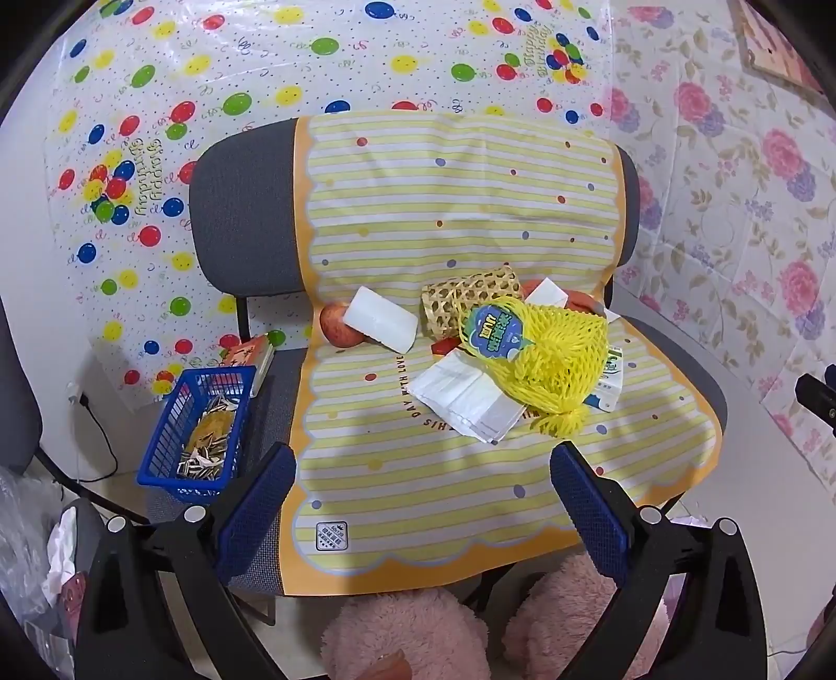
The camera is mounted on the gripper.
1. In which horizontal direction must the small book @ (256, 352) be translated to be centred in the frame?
Right.
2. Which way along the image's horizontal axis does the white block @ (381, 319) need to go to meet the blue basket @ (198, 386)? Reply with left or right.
Left.
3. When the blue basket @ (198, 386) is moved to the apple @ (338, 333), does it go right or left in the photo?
Right.
